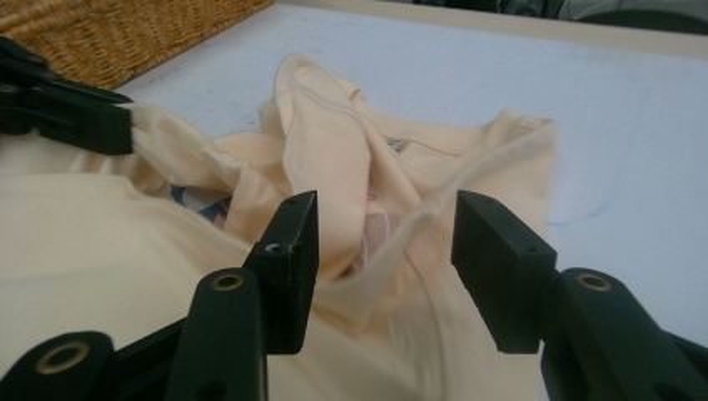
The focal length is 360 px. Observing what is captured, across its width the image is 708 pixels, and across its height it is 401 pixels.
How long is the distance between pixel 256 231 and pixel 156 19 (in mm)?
312

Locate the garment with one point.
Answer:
[393, 243]

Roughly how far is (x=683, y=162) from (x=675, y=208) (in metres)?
0.04

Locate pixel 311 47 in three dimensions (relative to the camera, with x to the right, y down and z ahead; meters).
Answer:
(-0.043, -0.155, 0.370)

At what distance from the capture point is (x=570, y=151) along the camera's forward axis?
21.3 cm

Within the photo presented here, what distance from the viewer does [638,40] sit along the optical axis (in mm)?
305

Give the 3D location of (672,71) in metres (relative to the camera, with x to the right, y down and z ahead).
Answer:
(0.226, -0.091, 0.255)

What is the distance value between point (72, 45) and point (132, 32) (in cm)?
5.5

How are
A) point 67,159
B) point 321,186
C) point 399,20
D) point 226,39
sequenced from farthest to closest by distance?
1. point 226,39
2. point 399,20
3. point 67,159
4. point 321,186

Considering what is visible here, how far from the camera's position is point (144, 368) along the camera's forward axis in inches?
2.39

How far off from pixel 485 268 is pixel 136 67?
0.42 m

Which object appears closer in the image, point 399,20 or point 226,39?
point 399,20

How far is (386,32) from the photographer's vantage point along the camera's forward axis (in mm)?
370

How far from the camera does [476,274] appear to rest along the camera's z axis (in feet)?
0.29

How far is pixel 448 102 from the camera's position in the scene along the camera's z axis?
0.871 ft

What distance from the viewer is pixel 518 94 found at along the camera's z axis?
25.9cm

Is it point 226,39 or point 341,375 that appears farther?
point 226,39

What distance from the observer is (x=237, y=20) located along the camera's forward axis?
451mm
